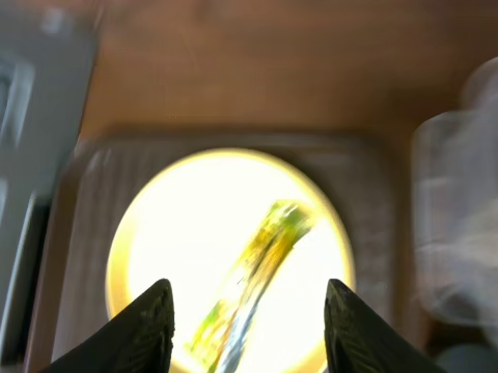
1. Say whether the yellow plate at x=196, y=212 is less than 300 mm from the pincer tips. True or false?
true
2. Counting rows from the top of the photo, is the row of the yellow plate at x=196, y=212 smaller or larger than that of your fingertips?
smaller
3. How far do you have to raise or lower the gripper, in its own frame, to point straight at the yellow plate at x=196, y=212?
down: 62 mm
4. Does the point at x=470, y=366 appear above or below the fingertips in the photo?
below
